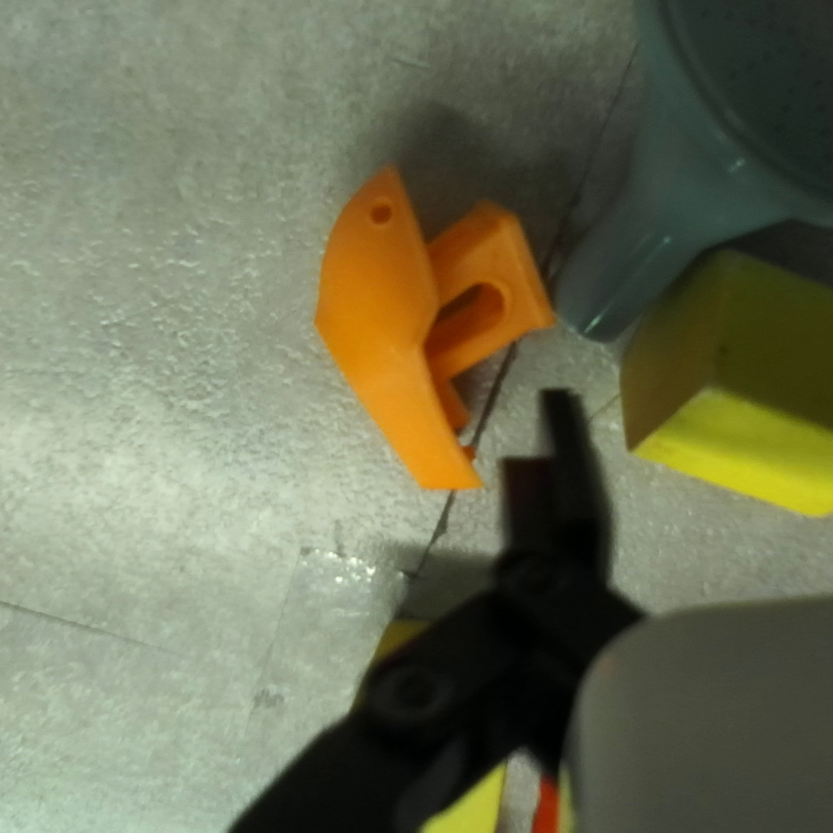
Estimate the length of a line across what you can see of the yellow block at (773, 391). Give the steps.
Actual size: about 3.9 cm
Endpoints: (737, 492), (813, 282)
Size in the image = sqrt((813 - 737)^2 + (492 - 282)^2) = 223 px
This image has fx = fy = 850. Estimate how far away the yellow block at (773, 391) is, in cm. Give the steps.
Depth = focal length * actual size / size in the image = 850 * 3.9 / 223 = 14.9 cm
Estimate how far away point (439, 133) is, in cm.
16.0
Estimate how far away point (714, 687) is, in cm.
7.3
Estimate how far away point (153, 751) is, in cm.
21.3
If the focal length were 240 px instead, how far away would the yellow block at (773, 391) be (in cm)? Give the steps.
Depth = focal length * actual size / size in the image = 240 * 3.9 / 223 = 4.2 cm
